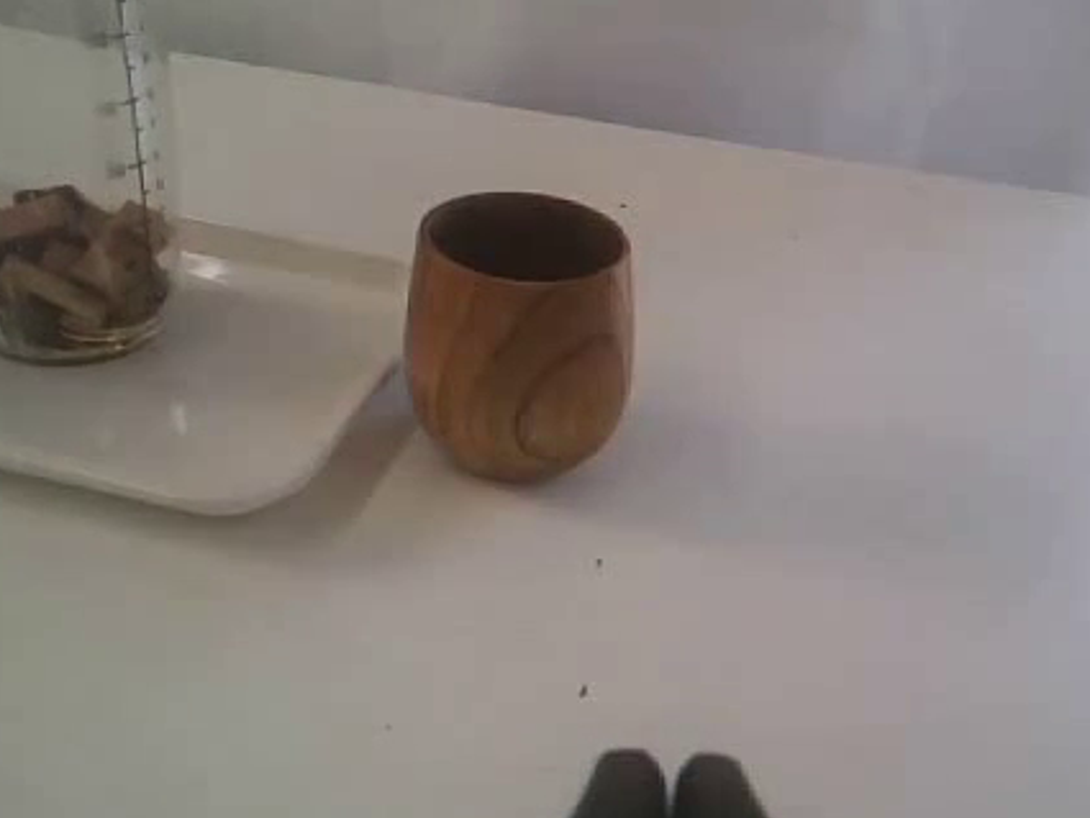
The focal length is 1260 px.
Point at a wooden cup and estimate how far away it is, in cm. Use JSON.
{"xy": [519, 332], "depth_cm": 37.5}
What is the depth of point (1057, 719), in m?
0.35
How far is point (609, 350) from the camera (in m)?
0.40
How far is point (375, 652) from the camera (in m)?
0.35
